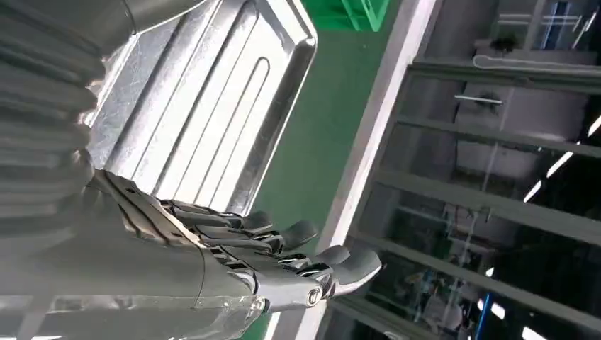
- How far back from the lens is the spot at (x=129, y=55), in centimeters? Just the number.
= 21.1
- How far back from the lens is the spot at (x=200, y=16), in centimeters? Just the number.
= 24.7
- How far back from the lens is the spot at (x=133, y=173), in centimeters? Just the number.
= 23.1
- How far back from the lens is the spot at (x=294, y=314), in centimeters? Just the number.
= 248.7
